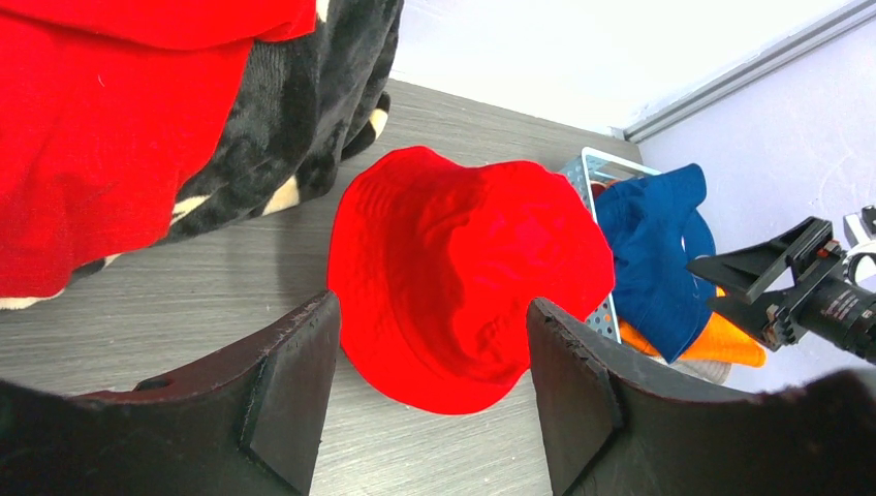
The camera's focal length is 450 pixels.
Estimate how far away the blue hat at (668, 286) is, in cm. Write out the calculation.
Actual size ~ 23.4 cm
Edge pixels: (646, 177), (682, 353)
Size in the image = sqrt((682 - 646)**2 + (353 - 177)**2) = 180 px
Depth = focal length * actual size / size in the image = 450 * 23.4 / 180 = 58.5 cm
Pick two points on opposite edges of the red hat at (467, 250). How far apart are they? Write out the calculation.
Actual size ~ 20.2 cm
Edge pixels: (351, 361), (550, 172)
Size in the image = sqrt((550 - 351)**2 + (361 - 172)**2) = 274 px
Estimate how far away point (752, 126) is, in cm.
73.4
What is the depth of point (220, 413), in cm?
6.8
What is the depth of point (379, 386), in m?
0.352
